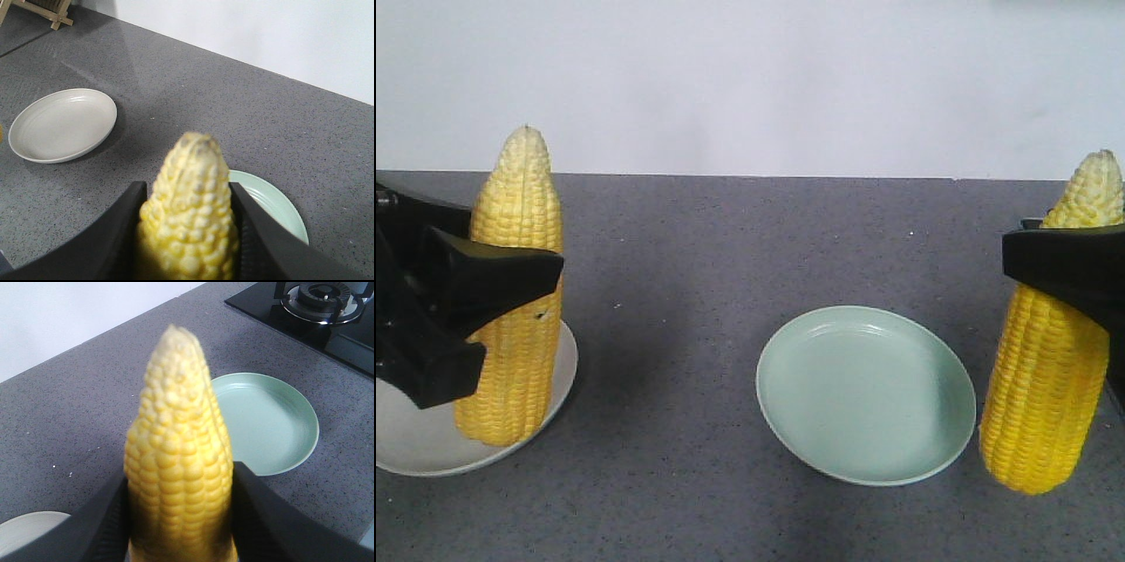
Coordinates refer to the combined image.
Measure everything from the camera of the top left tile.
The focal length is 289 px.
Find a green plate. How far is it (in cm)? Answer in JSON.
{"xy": [280, 207], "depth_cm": 40.4}
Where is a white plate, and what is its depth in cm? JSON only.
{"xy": [64, 124], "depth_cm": 57.2}
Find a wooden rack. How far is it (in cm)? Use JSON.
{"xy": [40, 8], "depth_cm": 81.6}
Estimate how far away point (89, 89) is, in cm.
61.9
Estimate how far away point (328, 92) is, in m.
0.580
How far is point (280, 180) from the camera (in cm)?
45.3
